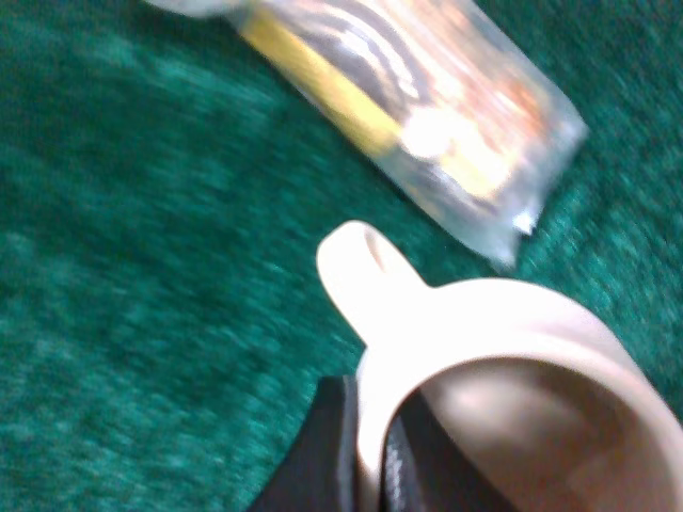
the surface at column 324, row 148 to the surface at column 508, row 244 straight line = 57 mm
the surface at column 72, row 299 z distance from camera = 185 mm
the surface at column 596, row 285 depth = 200 mm
far object the surface at column 324, row 148 vs the surface at column 465, row 42 = the surface at column 324, row 148
